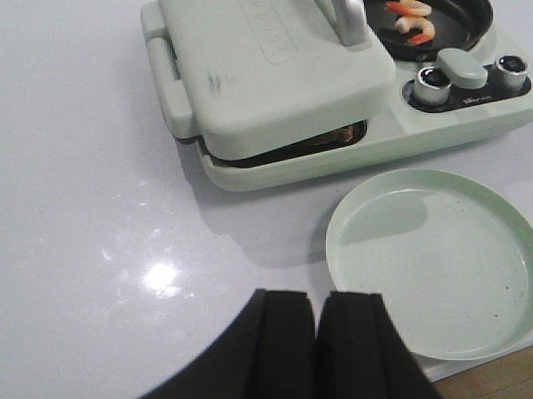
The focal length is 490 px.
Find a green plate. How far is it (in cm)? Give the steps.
Pixel: (425, 238)
Edges: (355, 189), (527, 333)
Apparent size = sqrt((527 - 355)**2 + (333 - 189)**2) = 224 px
Actual size ~ 18.4 cm
Depth = focal length * actual size / apparent size = 490 * 18.4 / 224 = 40.2 cm
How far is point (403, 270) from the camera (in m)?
0.414
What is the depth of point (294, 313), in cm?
10.4
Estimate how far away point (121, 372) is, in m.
0.357
